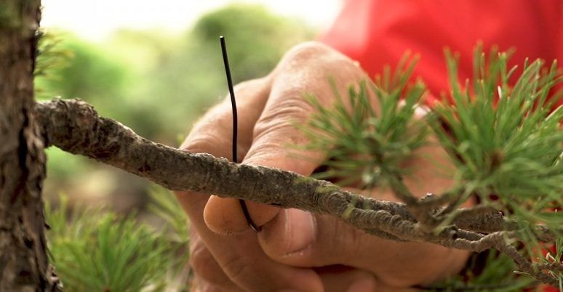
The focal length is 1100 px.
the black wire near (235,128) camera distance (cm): 43.7
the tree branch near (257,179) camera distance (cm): 38.5
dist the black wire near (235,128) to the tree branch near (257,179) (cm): 5.6
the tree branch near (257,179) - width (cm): 1.1
